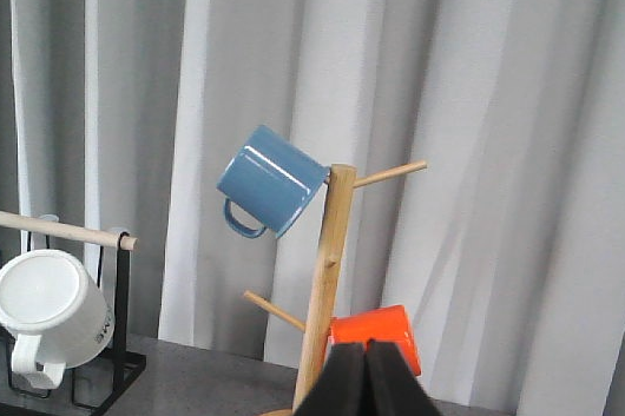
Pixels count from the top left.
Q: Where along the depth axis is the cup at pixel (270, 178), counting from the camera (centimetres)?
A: 44.5 centimetres
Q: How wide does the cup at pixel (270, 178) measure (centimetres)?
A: 6.6 centimetres
